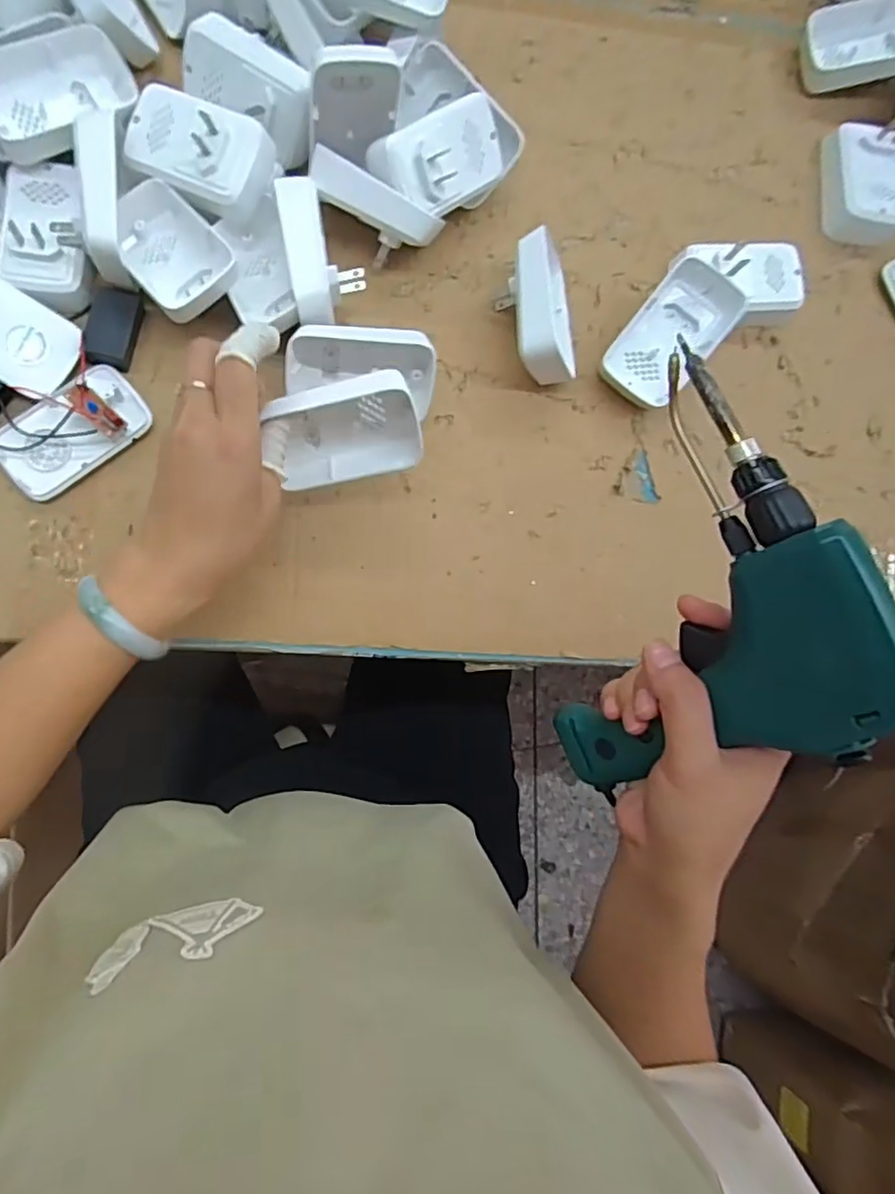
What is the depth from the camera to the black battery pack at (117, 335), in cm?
41.0
